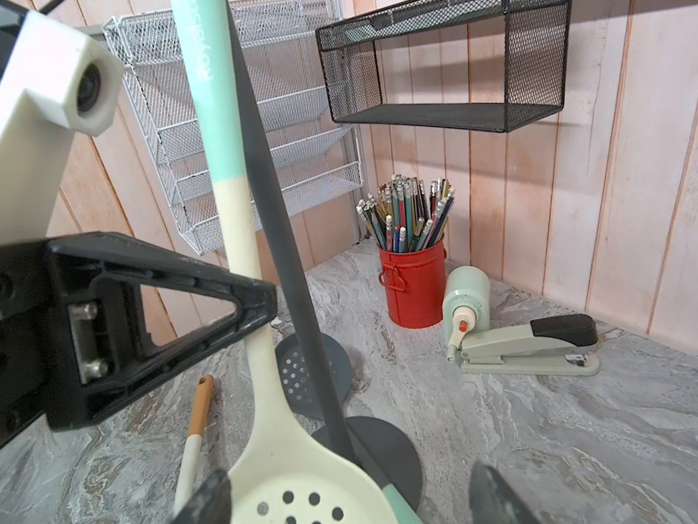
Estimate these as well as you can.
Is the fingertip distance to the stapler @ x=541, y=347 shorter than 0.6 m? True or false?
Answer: true
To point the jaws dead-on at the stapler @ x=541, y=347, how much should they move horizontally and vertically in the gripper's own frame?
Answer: 0.208 m to the right, 0.190 m down
